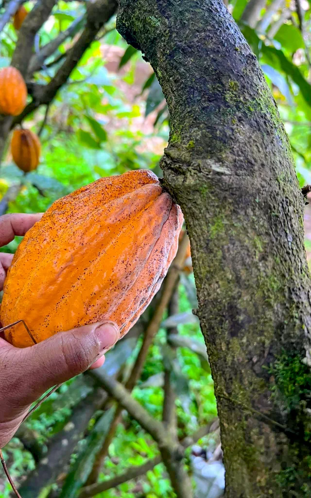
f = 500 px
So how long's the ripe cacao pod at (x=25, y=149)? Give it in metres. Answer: Tip to tip, the ripe cacao pod at (x=25, y=149) measures about 0.150 m.
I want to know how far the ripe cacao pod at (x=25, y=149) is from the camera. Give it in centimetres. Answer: In camera coordinates, the ripe cacao pod at (x=25, y=149) has a depth of 176.9 cm.
